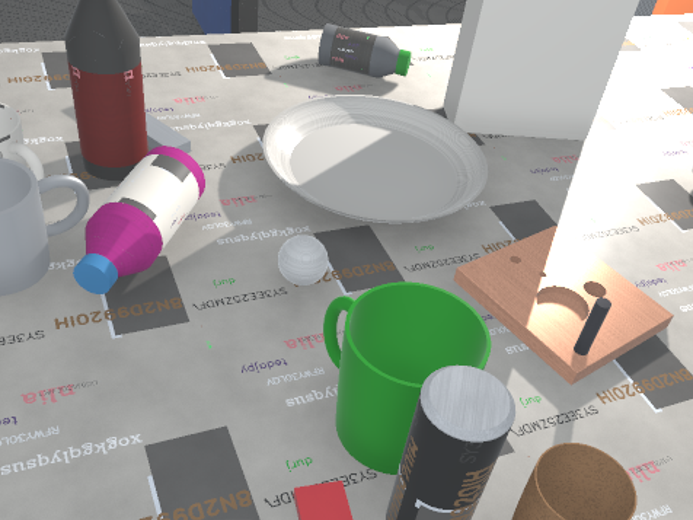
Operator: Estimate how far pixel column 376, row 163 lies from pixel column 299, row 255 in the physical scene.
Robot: 22 cm
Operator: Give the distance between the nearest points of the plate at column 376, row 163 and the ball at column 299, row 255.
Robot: 5 cm
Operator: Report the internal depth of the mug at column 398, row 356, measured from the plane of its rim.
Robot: 10 cm
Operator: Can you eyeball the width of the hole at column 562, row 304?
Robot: 5 cm
